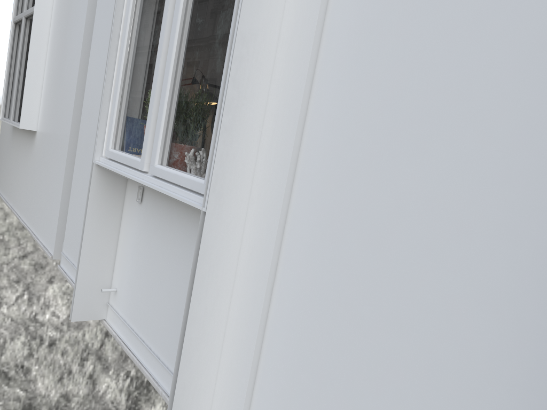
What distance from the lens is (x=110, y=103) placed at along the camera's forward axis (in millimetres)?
2219

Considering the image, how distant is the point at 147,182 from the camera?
5.79 feet

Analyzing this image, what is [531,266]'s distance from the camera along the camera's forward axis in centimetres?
84

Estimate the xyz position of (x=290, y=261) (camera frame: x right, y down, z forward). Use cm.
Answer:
(5, 17, 135)

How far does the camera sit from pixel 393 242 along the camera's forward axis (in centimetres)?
108

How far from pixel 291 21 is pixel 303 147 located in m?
0.38

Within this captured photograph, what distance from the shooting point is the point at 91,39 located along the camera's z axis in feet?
10.4

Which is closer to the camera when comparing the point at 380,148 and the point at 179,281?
the point at 380,148

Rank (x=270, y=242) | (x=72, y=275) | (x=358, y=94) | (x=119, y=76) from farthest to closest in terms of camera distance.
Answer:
(x=72, y=275) > (x=119, y=76) > (x=270, y=242) > (x=358, y=94)

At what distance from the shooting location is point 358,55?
121 centimetres

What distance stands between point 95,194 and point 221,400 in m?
1.21

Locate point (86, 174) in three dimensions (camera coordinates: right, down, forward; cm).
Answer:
(-112, -17, 285)

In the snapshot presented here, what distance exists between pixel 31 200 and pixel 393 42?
11.9ft

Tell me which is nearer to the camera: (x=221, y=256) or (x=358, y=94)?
(x=358, y=94)

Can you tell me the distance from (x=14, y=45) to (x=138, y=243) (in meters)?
3.54

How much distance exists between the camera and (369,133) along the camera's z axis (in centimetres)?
116

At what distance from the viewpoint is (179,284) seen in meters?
1.85

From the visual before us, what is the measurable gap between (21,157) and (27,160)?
295mm

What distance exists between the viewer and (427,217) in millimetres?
1017

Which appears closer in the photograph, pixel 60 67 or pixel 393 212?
pixel 393 212

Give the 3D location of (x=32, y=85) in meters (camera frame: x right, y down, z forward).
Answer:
(-1.97, -0.97, 3.88)

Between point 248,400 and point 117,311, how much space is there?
1117 millimetres

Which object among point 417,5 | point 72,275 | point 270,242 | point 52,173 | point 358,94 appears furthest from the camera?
point 52,173
